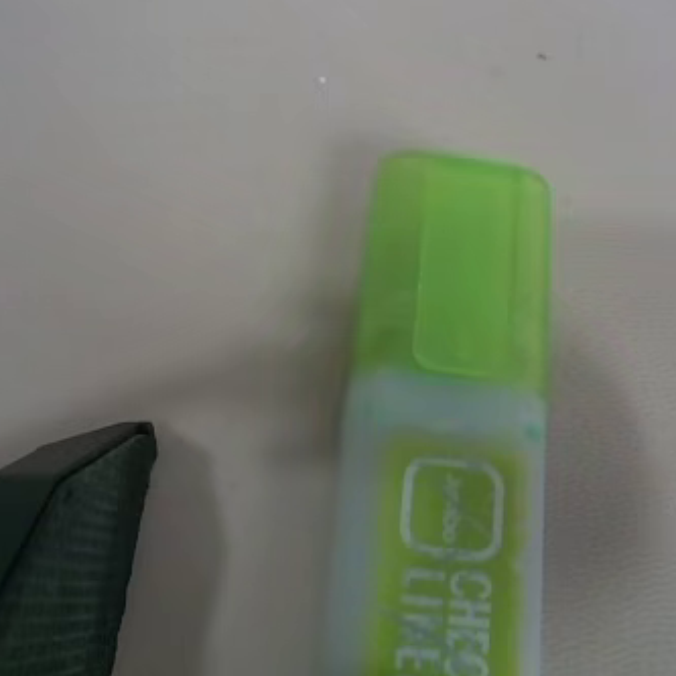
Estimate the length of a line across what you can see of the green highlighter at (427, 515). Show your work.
True size ≈ 2.3 cm
Edge pixels: (339, 511), (541, 521)
Size in pixels = sqrt((541 - 339)^2 + (521 - 511)^2) = 202 px
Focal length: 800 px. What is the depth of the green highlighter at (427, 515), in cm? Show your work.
Distance = focal length * true size / size in pixels = 800 * 2.3 / 202 = 9.1 cm
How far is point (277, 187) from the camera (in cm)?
11.8
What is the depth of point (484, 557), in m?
0.086
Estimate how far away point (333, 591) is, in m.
0.086
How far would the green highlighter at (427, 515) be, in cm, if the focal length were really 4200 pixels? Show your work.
Distance = focal length * true size / size in pixels = 4200 * 2.3 / 202 = 47.8 cm
